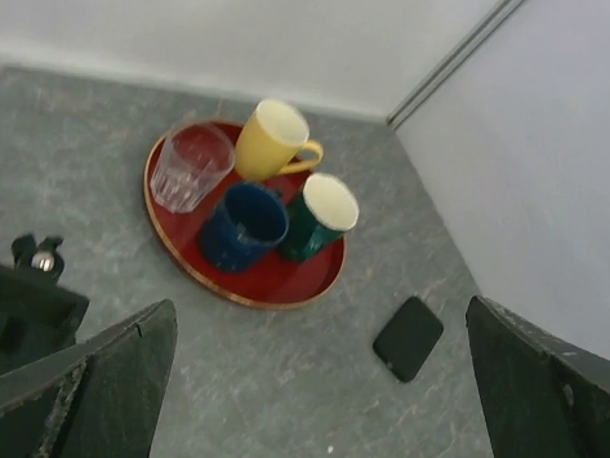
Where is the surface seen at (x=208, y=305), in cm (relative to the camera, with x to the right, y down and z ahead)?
(-11.4, 9.0, 59.9)

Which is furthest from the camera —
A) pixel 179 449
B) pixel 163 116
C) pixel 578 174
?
pixel 578 174

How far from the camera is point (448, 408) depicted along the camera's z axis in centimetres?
72.4

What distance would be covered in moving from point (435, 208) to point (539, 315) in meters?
0.28

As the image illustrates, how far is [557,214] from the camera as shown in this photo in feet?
2.81

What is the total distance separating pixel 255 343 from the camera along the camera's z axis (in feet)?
1.99

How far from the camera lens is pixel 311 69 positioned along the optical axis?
2.935 feet

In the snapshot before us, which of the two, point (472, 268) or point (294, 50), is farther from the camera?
point (472, 268)

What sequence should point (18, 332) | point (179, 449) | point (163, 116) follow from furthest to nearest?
point (163, 116)
point (179, 449)
point (18, 332)

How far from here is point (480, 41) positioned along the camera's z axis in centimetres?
95.4

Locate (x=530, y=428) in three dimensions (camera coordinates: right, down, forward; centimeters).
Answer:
(4.6, 4.0, 9.8)

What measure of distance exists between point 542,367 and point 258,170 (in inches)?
25.29

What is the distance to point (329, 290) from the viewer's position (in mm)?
719

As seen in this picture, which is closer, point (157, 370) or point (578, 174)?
point (157, 370)

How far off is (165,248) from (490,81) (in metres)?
0.70

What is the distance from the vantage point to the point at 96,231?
0.57m

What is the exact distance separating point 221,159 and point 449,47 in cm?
58.9

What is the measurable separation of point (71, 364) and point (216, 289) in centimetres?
50.1

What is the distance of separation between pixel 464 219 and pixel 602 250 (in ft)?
0.85

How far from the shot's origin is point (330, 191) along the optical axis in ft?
2.13

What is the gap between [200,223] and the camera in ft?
2.14

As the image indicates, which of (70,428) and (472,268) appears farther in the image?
(472,268)

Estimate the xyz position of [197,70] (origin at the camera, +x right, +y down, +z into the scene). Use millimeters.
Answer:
(-165, -245, 795)
